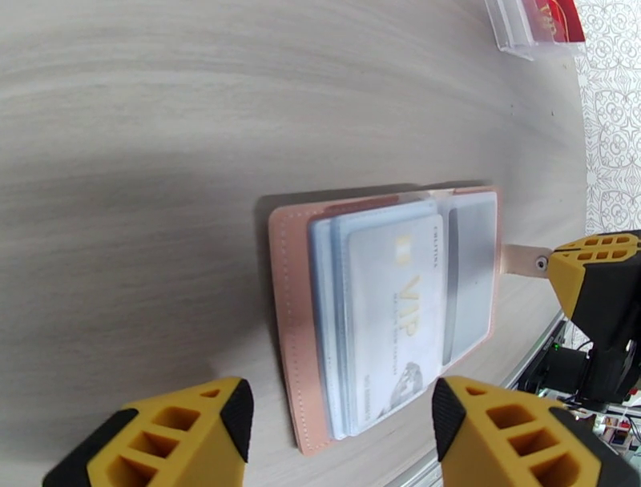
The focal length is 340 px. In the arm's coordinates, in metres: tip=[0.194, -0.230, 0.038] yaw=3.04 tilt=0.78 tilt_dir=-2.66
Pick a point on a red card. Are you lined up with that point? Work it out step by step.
Red card: pixel (560, 13)
Going straight down, the gripper lands at: (287, 371)
Gap right in the image ~ 0.226 m
Gap up in the image ~ 0.239 m
Image right, in the arm's axes = (cos(yaw), sin(yaw)) = (cos(3.04), sin(3.04)) = (-0.995, 0.101)
Image up, in the arm's axes = (-sin(yaw), cos(yaw)) = (-0.101, -0.995)
Move = gap right * image right + gap up * image up = 0.226 * (-0.995, 0.101) + 0.239 * (-0.101, -0.995) = (-0.249, -0.215) m
New position = tip + move = (0.194, -0.230) + (-0.249, -0.215) = (-0.055, -0.445) m
Length of the move = sqrt((-0.249)**2 + (-0.215)**2) = 0.329 m
Lined up (within 0.02 m)? 0.329 >= 0.02, so no
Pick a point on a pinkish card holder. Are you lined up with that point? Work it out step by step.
Pinkish card holder: pixel (288, 320)
Going straight down, the gripper lands at: (287, 371)
Gap right in the image ~ 0.001 m
Gap up in the image ~ 0.019 m
Image right, in the arm's axes = (cos(yaw), sin(yaw)) = (cos(3.04), sin(3.04)) = (-0.995, 0.101)
Image up, in the arm's axes = (-sin(yaw), cos(yaw)) = (-0.101, -0.995)
Move = gap right * image right + gap up * image up = 0.001 * (-0.995, 0.101) + 0.019 * (-0.101, -0.995) = (-0.003, -0.019) m
New position = tip + move = (0.194, -0.230) + (-0.003, -0.019) = (0.191, -0.249) m
Length of the move = sqrt((-0.003)**2 + (-0.019)**2) = 0.019 m
Lined up (within 0.02 m)? 0.019 < 0.02, so yes
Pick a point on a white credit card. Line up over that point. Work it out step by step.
White credit card: pixel (392, 320)
Going straight down, the gripper lands at: (287, 371)
Gap right in the image ~ 0.043 m
Gap up in the image ~ 0.012 m
Image right, in the arm's axes = (cos(yaw), sin(yaw)) = (cos(3.04), sin(3.04)) = (-0.995, 0.101)
Image up, in the arm's axes = (-sin(yaw), cos(yaw)) = (-0.101, -0.995)
Move = gap right * image right + gap up * image up = 0.043 * (-0.995, 0.101) + 0.012 * (-0.101, -0.995) = (-0.044, -0.008) m
New position = tip + move = (0.194, -0.230) + (-0.044, -0.008) = (0.150, -0.238) m
Length of the move = sqrt((-0.044)**2 + (-0.008)**2) = 0.045 m
Lined up already (within 0.02 m)? 0.045 >= 0.02, so no
